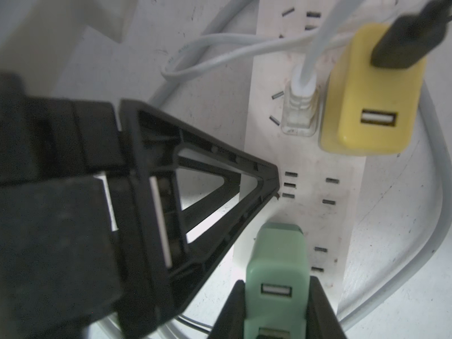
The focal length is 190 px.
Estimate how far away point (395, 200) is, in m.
0.141
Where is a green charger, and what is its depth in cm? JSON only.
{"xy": [277, 267], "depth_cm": 7.3}
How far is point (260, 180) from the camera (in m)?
0.105
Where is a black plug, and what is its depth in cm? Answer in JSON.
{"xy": [417, 33], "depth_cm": 5.1}
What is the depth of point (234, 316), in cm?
6.7
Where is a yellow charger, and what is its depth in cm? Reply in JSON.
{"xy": [371, 95], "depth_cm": 6.6}
